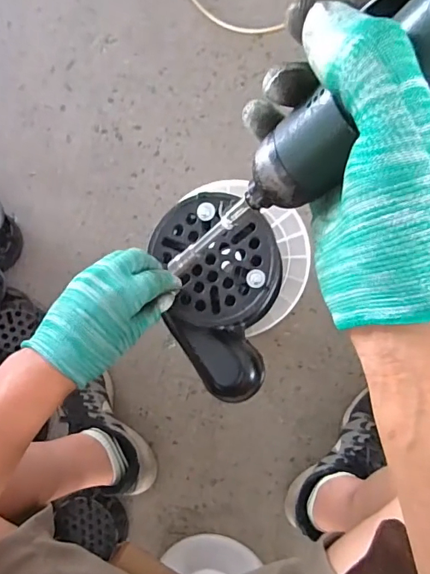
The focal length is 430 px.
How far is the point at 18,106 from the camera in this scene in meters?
0.855

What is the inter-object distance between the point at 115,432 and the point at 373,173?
595 mm

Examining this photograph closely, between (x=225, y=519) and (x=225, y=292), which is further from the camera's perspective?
(x=225, y=519)

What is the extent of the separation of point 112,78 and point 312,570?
82.8 cm

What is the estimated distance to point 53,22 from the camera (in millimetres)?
856

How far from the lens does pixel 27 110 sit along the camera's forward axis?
0.854 metres

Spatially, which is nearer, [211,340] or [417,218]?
[417,218]

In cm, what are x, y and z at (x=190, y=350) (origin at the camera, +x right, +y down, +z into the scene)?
(-2.9, 7.7, 49.6)

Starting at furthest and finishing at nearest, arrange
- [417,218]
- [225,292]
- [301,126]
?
[225,292], [301,126], [417,218]

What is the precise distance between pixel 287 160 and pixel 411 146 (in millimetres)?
68

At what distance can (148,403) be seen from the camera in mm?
750

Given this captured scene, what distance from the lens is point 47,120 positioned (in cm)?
84.7

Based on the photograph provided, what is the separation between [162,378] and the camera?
75.4 centimetres

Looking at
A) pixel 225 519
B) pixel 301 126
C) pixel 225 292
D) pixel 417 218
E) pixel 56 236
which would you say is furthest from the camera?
pixel 56 236

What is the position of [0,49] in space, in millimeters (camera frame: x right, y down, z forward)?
(-404, -434, 864)

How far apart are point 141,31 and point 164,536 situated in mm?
893

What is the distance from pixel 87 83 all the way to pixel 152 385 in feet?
1.840

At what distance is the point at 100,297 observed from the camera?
36.2cm

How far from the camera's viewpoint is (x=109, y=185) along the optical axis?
81.3 centimetres

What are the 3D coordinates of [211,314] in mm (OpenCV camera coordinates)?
(-5, 32, 452)

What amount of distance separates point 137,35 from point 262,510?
86.0 cm

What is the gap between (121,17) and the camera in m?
0.847
